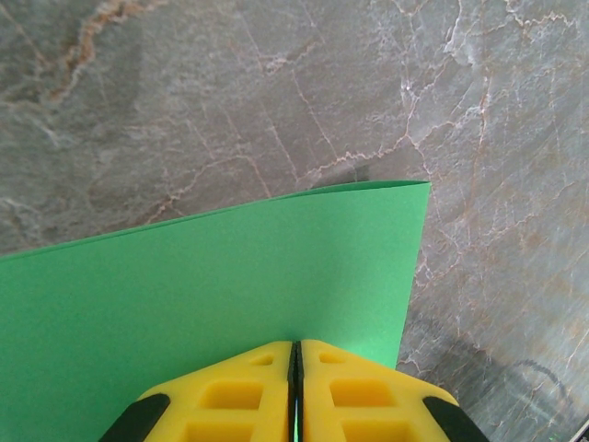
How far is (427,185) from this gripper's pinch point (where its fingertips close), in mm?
57

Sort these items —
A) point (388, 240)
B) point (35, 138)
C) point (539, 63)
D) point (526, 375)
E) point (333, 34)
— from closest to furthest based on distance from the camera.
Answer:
point (35, 138) → point (333, 34) → point (388, 240) → point (539, 63) → point (526, 375)

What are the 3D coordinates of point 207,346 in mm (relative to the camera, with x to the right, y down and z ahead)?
(-17, 26, 75)

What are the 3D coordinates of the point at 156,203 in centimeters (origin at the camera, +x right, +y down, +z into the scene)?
(-2.3, -0.3, 6.3)

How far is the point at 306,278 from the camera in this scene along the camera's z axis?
82 mm

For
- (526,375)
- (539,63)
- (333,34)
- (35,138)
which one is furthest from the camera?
(526,375)

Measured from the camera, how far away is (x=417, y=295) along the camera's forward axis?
4.61 inches

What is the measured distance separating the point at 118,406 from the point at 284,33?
0.255 feet

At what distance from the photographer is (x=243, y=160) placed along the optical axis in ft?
0.228

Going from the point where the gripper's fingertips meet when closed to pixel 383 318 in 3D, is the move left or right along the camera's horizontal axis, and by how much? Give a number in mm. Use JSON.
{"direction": "right", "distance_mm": 25}

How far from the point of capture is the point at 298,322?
0.282 ft

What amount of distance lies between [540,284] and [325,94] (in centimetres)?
16.1

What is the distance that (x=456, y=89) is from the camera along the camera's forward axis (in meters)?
0.096

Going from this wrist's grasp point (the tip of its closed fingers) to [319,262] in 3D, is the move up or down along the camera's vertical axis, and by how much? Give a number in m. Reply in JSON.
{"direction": "up", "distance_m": 0.025}

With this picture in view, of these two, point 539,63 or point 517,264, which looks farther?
point 517,264

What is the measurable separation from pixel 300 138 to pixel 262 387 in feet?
0.161

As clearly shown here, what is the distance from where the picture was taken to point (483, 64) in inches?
3.90

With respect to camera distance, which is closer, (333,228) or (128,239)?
(128,239)

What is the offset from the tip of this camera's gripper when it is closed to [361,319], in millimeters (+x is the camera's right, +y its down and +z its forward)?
(18, -9, 4)

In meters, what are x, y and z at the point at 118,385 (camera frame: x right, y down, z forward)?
(-0.033, 0.031, 0.068)

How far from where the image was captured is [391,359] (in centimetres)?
11.4

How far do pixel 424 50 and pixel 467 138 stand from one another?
0.107 feet

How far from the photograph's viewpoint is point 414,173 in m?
0.098

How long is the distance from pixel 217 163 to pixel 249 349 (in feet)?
0.138

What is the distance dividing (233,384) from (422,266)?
71 mm

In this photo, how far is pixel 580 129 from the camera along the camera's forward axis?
0.144 m

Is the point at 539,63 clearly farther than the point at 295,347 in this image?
Yes
